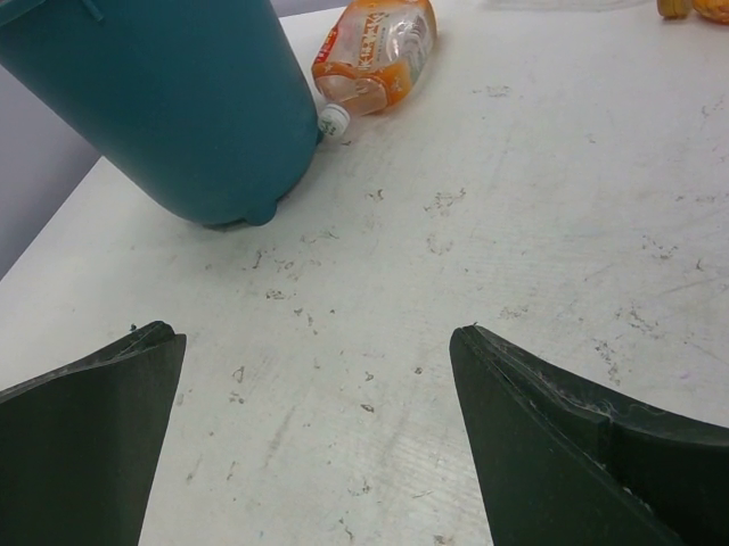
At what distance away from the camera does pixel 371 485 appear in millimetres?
321

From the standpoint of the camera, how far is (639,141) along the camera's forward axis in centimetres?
40.1

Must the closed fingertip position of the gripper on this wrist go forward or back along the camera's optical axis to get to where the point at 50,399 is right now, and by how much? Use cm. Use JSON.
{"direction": "back", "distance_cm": 6.8}

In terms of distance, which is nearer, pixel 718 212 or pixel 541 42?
pixel 718 212

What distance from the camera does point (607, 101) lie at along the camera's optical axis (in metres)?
0.437

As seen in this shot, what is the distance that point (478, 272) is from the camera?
384mm

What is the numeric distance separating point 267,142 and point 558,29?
1.050 feet

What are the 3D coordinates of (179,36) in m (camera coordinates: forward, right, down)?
(0.347, -0.135, -0.172)

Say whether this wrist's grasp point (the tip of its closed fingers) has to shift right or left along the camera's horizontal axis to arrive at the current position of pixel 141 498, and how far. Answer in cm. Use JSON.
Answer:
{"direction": "left", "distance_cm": 3.9}

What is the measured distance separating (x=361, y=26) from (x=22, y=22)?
1.145 feet

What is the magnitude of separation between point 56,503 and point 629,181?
40.9 cm

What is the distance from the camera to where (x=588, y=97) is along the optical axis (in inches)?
17.59

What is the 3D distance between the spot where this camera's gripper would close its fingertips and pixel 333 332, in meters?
0.253

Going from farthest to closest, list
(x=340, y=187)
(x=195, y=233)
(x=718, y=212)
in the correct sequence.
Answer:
(x=195, y=233), (x=340, y=187), (x=718, y=212)

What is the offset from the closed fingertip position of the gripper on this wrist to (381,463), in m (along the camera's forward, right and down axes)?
(0.178, 0.026, 0.107)

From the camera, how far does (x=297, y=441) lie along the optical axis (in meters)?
0.356

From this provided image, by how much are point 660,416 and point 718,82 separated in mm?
431

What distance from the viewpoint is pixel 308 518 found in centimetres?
32.2

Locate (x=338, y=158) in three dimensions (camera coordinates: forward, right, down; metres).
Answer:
(0.524, -0.028, -0.121)

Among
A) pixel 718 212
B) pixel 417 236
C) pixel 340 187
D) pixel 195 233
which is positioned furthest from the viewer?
pixel 195 233

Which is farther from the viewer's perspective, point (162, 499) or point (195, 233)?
point (195, 233)

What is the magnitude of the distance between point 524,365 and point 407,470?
234 millimetres

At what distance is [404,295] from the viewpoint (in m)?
0.396

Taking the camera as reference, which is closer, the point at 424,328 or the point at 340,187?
the point at 424,328

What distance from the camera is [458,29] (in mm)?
581

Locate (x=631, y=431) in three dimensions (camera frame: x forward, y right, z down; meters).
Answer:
(0.073, 0.038, 0.023)

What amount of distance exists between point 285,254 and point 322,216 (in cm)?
5.2
